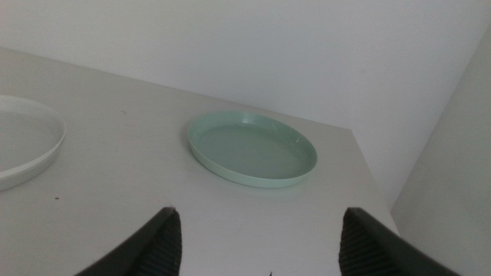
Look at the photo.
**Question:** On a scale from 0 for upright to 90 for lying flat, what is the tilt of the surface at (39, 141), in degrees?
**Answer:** About 89 deg

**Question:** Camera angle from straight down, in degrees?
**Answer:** About 63 deg

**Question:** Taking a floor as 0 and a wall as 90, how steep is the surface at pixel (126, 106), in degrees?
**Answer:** About 0 deg

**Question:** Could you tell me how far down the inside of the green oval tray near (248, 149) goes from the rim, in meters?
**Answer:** About 0.016 m

